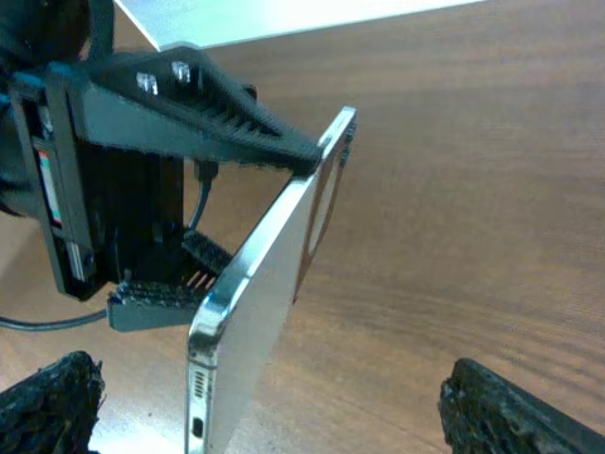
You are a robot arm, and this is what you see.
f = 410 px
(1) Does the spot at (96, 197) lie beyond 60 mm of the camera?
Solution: Yes.
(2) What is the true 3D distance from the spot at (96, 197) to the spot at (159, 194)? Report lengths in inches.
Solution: 1.6 in.
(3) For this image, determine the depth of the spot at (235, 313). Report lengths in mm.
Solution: 90 mm.
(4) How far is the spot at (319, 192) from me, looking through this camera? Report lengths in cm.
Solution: 15.7 cm.
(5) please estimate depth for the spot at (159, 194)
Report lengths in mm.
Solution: 192 mm.
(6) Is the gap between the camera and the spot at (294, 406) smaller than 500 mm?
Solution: Yes.
